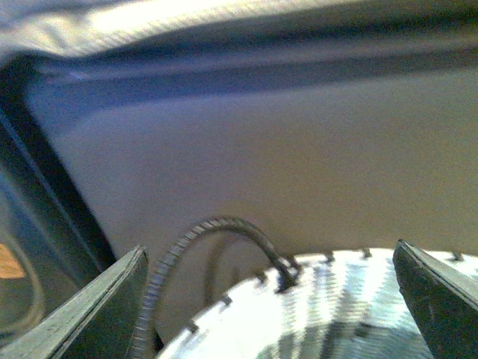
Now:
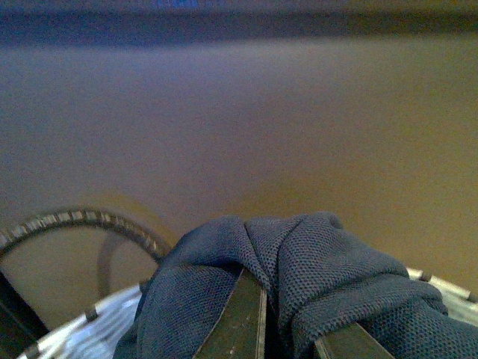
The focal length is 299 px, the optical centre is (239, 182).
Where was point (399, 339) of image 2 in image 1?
on the gripper
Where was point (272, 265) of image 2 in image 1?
on the gripper
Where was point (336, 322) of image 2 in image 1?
on the gripper
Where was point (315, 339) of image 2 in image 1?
on the gripper
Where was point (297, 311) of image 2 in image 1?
on the gripper
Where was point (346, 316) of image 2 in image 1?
on the gripper
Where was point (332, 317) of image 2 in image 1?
on the gripper
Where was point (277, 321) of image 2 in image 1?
on the gripper
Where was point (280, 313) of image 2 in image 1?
on the gripper
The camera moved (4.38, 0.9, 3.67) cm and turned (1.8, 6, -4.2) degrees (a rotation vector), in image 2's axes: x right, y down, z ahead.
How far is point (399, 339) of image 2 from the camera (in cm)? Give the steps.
Match in image 1: it moves with the camera, so can't triangulate
Estimated depth ≈ 7.2 cm
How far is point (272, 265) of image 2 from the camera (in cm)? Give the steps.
Match in image 1: it moves with the camera, so can't triangulate
Estimated depth ≈ 8.4 cm
